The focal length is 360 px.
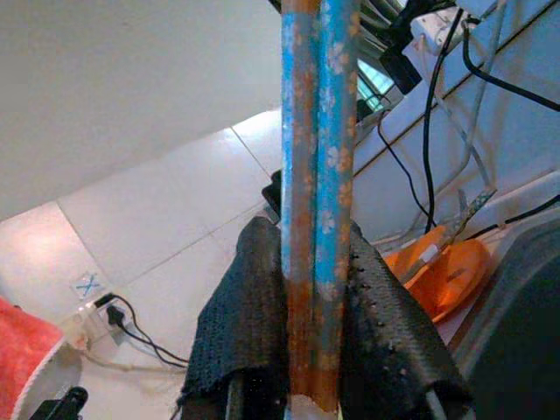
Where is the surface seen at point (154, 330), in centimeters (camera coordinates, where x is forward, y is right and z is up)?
(78.1, -28.2, -28.5)

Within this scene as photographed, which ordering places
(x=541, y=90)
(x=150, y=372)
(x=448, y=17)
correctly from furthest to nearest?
(x=150, y=372) → (x=448, y=17) → (x=541, y=90)

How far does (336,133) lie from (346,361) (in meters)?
0.045

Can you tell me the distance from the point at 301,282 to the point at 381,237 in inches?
25.51

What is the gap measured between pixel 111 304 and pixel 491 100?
788mm

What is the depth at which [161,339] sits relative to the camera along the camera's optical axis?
776 mm

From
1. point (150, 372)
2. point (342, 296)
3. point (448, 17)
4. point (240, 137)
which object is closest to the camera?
point (342, 296)

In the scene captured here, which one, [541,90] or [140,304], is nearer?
[541,90]

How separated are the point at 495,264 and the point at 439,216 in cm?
15.2

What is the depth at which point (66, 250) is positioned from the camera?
798 mm

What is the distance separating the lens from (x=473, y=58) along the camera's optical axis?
0.410 m

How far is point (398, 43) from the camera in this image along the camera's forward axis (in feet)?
1.784

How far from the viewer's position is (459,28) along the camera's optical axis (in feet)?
1.438

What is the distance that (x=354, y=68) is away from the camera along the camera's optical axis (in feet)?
0.216

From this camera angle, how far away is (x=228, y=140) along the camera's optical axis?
3.700 feet

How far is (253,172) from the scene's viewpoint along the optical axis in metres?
1.101

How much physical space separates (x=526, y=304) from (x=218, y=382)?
380 mm

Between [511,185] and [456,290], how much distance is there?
0.186 meters

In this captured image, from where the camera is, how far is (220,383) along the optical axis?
55 mm

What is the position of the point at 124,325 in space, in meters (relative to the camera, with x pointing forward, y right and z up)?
(0.745, -0.333, -0.263)

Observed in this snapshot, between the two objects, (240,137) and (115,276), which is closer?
(115,276)

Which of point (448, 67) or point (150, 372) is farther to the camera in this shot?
point (150, 372)

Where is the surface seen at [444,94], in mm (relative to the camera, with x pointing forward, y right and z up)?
(462, 220, 145)
